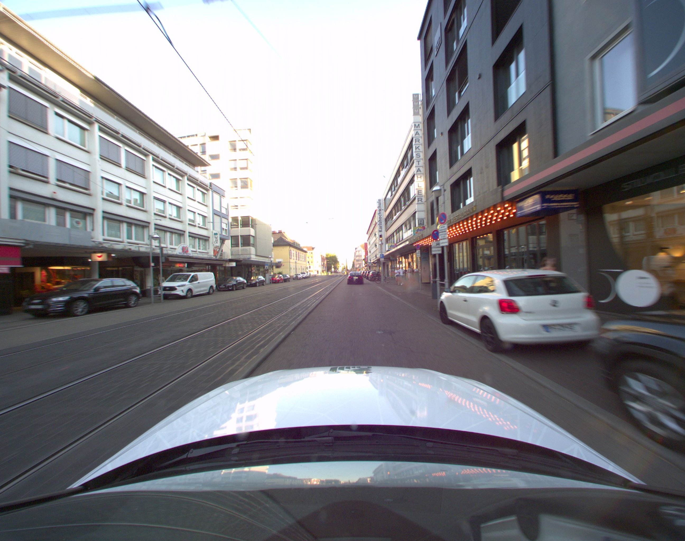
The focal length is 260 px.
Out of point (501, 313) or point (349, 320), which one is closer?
point (501, 313)

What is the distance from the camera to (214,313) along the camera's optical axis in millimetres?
9709

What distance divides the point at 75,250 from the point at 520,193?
71.6 ft

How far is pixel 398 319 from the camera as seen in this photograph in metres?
7.95

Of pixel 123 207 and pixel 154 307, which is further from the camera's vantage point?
pixel 123 207

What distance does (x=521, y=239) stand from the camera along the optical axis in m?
10.4

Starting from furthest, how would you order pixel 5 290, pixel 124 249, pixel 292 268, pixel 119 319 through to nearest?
pixel 292 268 → pixel 124 249 → pixel 5 290 → pixel 119 319

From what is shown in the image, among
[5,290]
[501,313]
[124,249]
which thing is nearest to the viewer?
[501,313]

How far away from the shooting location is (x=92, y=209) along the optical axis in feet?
54.3

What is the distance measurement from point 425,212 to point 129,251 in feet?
72.5

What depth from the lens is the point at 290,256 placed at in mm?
68581

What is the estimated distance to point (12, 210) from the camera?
12.7 m

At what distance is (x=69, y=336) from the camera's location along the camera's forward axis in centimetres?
671

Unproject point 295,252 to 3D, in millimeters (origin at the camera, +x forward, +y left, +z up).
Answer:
(75417, 15307, 4662)

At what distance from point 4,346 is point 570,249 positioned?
612 inches

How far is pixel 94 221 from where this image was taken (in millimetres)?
16762

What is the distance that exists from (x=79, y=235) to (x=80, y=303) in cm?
619

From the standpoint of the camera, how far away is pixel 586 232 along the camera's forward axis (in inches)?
282

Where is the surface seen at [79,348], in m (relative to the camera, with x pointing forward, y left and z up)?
(5.52, 5.78, -1.68)

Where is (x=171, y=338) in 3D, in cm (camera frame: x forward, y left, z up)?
(606, 416, -162)

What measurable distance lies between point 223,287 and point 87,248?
481 inches

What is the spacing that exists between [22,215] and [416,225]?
960 inches

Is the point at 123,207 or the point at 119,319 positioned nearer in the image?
the point at 119,319
